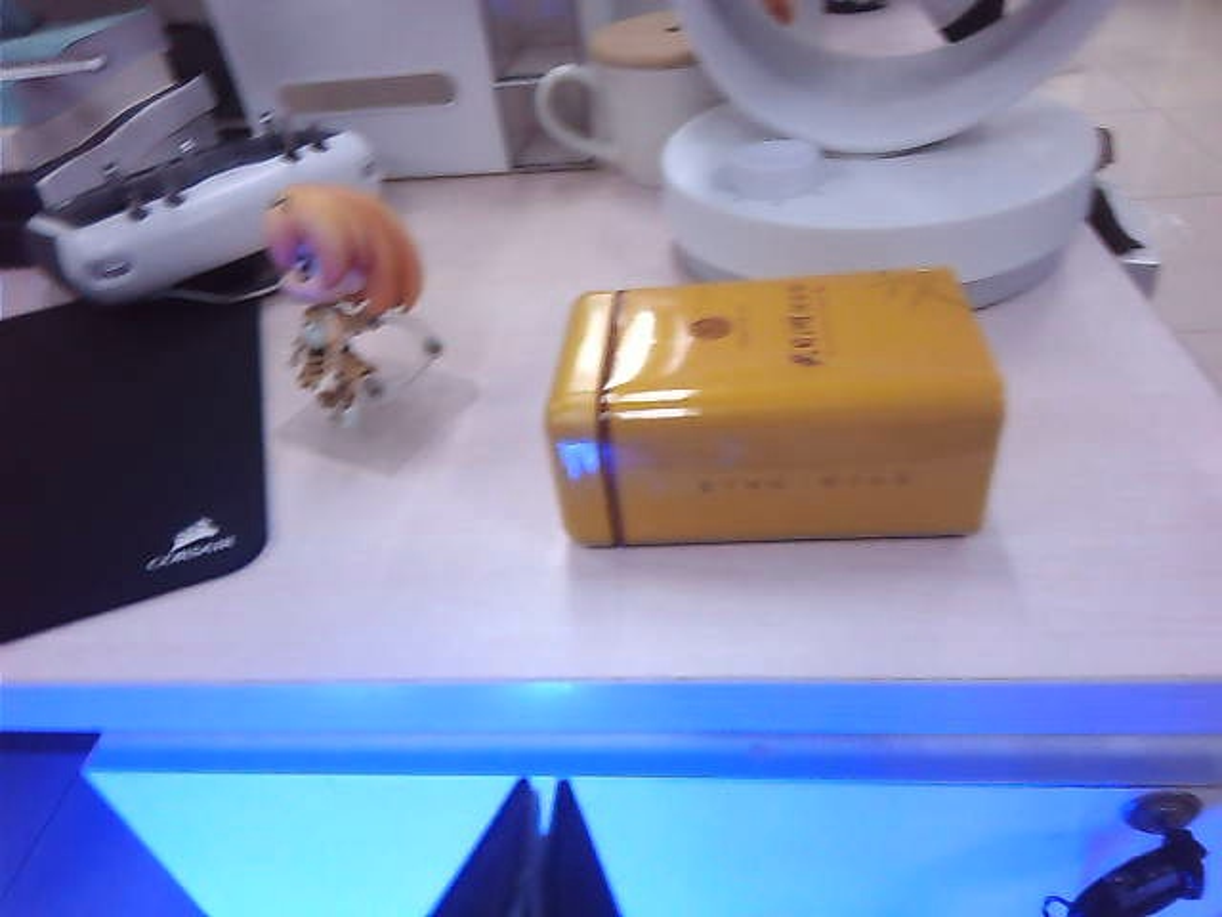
The camera is separated from the yellow tin by 252 mm.
The z-distance from the camera to the small figurine is 320 mm.
The segment joining the blue-lit drawer located at x=764, y=824 and the yellow tin located at x=774, y=405 has a length of 153 mm.
Of the blue-lit drawer and the fan, the one nearer the lens is the blue-lit drawer.
Tip to tip, the yellow tin measures about 132 mm.
Edge to edge, the yellow tin spans 89 mm.
Taking depth into account, the small figurine located at x=340, y=287 and the fan located at x=879, y=182 are 234 mm apart.
